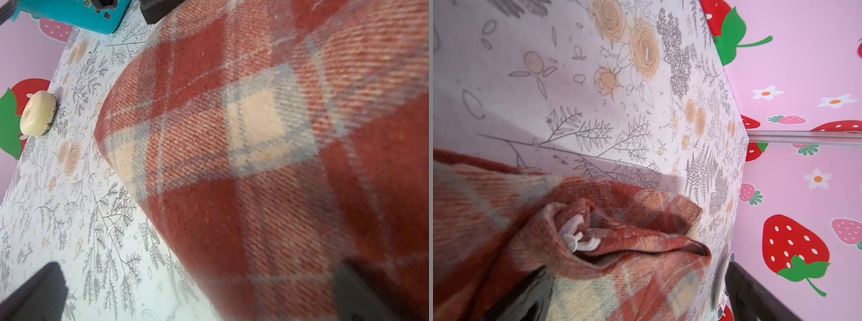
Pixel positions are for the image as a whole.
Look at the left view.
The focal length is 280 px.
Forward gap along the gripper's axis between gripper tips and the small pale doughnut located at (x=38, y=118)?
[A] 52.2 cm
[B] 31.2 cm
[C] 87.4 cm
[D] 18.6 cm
B

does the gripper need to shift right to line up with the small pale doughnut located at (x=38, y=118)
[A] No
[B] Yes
A

